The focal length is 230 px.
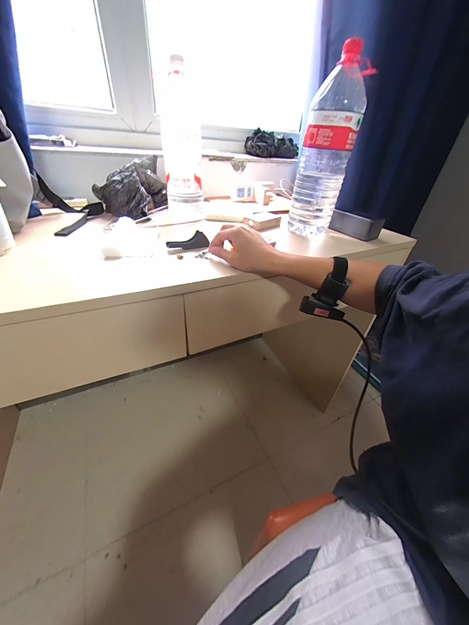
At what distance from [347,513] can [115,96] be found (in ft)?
3.69

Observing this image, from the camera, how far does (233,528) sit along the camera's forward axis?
699 millimetres

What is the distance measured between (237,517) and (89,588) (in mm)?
405

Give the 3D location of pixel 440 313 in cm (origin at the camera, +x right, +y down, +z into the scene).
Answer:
(20.1, 0.1, 22.7)

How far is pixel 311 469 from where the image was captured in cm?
86.9

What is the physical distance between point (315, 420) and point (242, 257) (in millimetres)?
885

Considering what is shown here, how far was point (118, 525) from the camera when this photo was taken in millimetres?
694

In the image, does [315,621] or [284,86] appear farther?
[284,86]

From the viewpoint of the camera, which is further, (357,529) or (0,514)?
(0,514)

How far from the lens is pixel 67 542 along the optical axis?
65.5 centimetres

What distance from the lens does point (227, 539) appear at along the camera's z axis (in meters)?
0.68

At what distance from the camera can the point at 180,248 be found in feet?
1.49

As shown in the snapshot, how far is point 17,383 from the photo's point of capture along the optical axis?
325 mm

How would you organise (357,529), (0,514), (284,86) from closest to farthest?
(357,529) → (0,514) → (284,86)

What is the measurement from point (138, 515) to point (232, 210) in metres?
1.03

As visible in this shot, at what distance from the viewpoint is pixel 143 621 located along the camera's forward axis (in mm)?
558

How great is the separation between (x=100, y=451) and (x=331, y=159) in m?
1.14

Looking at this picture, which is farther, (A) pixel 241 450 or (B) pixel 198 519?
(A) pixel 241 450

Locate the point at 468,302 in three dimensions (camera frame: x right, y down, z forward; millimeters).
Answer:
(201, -8, 199)

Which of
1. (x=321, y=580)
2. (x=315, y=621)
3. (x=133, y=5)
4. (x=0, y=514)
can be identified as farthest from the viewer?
(x=0, y=514)

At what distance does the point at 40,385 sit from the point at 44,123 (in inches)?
29.10

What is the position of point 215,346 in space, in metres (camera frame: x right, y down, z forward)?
(-0.038, 0.068, 0.463)

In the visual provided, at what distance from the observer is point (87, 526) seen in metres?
0.69
